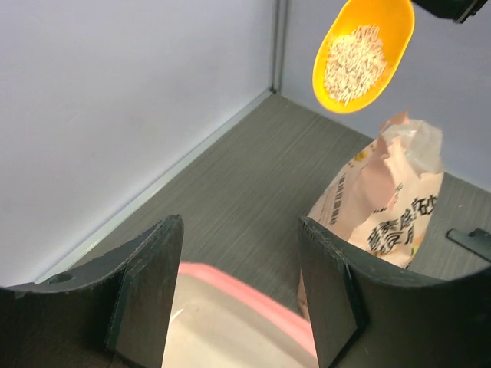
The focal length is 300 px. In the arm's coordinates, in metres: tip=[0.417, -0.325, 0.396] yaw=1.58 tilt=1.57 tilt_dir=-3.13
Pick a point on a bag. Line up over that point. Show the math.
Bag: at (377, 205)
Where the gripper would land: (253, 361)
Gap right in the picture: about 0.132 m
Gap up in the picture: about 0.097 m
Picture right, in the arm's axes = (cos(yaw), sin(yaw)) = (cos(1.58), sin(1.58)) = (-0.009, 1.000)
Picture up, in the arm's axes = (-sin(yaw), cos(yaw)) = (-1.000, -0.009)
Move = gap right * picture right + gap up * picture up = 0.132 * (-0.009, 1.000) + 0.097 * (-1.000, -0.009) = (-0.098, 0.131) m
Target = tip + move = (0.417, -0.325) + (-0.098, 0.131) = (0.319, -0.194) m
Length of the move = sqrt((-0.098)^2 + 0.131^2) = 0.164 m
Lined up to begin with (within 0.02 m)? 0.164 >= 0.02, so no
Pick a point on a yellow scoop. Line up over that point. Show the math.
Yellow scoop: at (393, 15)
Where the gripper would land: (253, 361)
Gap right in the picture: about 0.125 m
Gap up in the picture: about 0.179 m
Picture right, in the arm's axes = (cos(yaw), sin(yaw)) = (cos(1.58), sin(1.58)) = (-0.009, 1.000)
Picture up, in the arm's axes = (-sin(yaw), cos(yaw)) = (-1.000, -0.009)
Move = gap right * picture right + gap up * picture up = 0.125 * (-0.009, 1.000) + 0.179 * (-1.000, -0.009) = (-0.180, 0.123) m
Target = tip + move = (0.417, -0.325) + (-0.180, 0.123) = (0.237, -0.202) m
Length of the move = sqrt((-0.180)^2 + 0.123^2) = 0.218 m
Lined up to begin with (within 0.02 m)? 0.218 >= 0.02, so no
